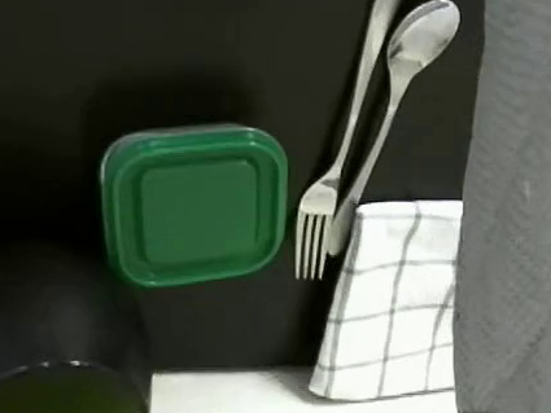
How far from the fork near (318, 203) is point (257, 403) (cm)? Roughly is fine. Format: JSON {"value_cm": 14}
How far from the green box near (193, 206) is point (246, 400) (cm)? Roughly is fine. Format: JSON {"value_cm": 16}
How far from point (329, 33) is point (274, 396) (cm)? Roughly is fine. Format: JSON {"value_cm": 24}
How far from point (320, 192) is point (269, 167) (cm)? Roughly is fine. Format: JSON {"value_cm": 6}
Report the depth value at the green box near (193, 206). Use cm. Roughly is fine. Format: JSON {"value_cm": 50}
